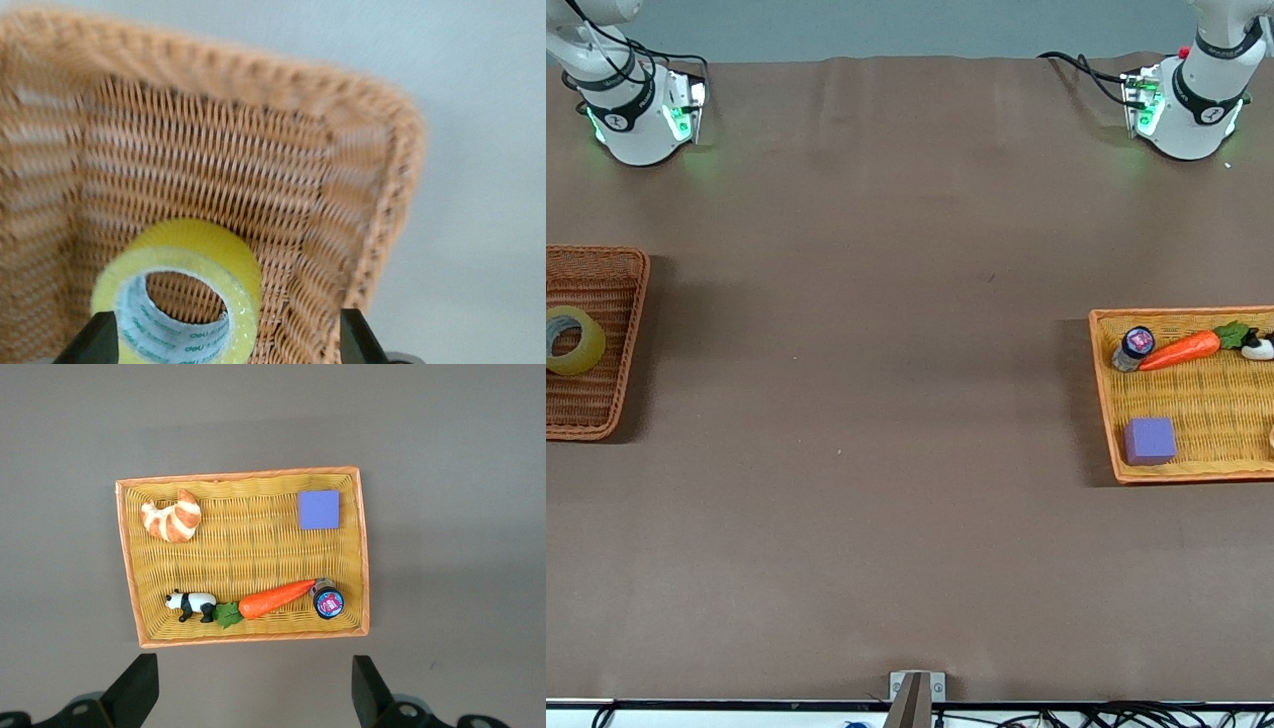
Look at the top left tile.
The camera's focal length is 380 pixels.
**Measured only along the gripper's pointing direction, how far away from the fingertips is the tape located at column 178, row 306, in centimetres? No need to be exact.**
13 cm

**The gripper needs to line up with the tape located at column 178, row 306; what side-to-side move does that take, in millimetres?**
Left by 48 mm

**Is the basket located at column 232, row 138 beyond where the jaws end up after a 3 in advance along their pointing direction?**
Yes

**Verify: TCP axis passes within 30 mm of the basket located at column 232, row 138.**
No

